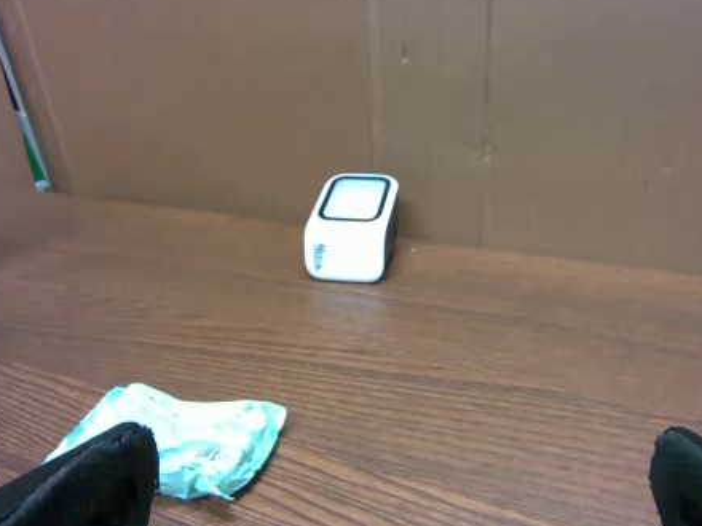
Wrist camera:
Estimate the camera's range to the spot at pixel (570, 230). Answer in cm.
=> 58 cm.
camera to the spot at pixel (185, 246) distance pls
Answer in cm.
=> 70 cm.
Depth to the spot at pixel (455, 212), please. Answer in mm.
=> 643 mm.
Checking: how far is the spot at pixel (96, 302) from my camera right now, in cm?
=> 57 cm.
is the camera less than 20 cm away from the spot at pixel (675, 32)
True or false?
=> False.
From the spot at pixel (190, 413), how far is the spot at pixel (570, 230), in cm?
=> 45 cm.
